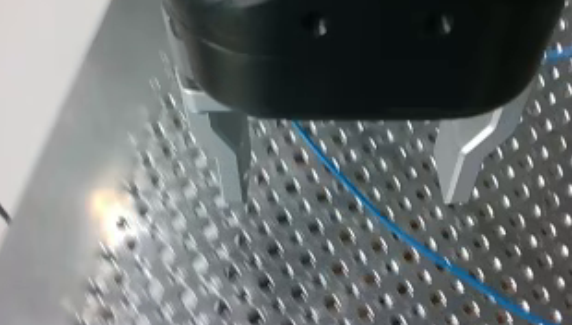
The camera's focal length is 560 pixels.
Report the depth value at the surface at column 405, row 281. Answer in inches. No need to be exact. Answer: 13 in
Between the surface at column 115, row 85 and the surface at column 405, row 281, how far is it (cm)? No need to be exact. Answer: 22 cm
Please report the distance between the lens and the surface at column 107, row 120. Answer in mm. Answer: 356 mm
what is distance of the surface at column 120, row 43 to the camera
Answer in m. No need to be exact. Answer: 0.37 m
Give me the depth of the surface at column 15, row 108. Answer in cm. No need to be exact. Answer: 36 cm
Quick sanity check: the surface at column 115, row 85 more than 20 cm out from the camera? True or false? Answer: True
